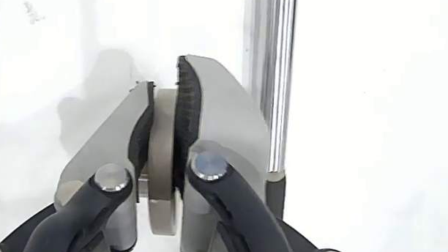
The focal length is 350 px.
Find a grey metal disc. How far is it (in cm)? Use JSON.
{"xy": [165, 164], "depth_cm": 10.0}
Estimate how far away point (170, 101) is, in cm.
11.4
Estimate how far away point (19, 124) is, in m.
0.150
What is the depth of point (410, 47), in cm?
18.0
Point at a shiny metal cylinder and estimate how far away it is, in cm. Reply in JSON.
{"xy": [269, 67], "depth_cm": 15.9}
